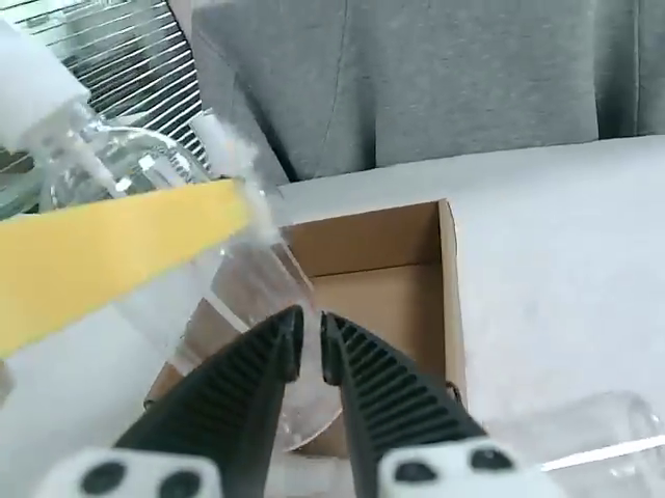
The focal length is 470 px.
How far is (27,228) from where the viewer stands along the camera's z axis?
81mm

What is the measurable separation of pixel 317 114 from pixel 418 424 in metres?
0.468

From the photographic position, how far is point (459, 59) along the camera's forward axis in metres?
0.428

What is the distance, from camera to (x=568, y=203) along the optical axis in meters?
0.381

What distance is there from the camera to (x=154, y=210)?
0.325 feet

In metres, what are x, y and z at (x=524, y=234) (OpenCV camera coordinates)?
(0.141, -0.011, 0.363)

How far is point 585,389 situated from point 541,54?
299mm

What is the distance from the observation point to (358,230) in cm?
35.1

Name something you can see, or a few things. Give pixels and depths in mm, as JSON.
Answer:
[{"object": "box floor", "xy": [383, 284], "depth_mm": 355}]

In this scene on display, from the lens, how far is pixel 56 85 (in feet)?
0.355

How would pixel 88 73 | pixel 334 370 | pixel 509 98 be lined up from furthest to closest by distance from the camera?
pixel 88 73 > pixel 509 98 > pixel 334 370

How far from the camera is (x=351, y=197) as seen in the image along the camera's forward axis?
50.0 cm

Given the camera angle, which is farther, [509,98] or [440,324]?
[509,98]

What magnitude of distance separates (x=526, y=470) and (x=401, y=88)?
436 mm

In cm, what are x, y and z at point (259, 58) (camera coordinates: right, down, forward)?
(-8.6, -20.0, 49.2)

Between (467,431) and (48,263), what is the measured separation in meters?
0.082

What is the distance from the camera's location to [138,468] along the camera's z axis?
0.075 meters

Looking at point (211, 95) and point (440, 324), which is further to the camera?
point (211, 95)
